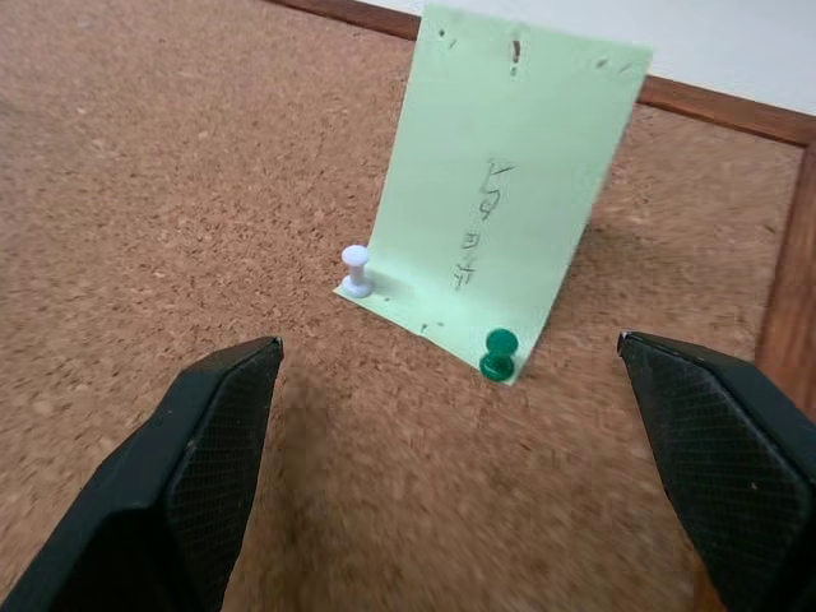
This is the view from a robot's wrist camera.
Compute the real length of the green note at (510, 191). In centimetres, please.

7.3

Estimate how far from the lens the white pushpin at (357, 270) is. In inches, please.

4.8

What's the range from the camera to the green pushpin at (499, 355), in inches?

4.2

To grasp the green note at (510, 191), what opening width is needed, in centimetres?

5.2

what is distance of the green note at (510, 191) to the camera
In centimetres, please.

11.6

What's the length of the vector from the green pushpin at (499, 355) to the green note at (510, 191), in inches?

1.5

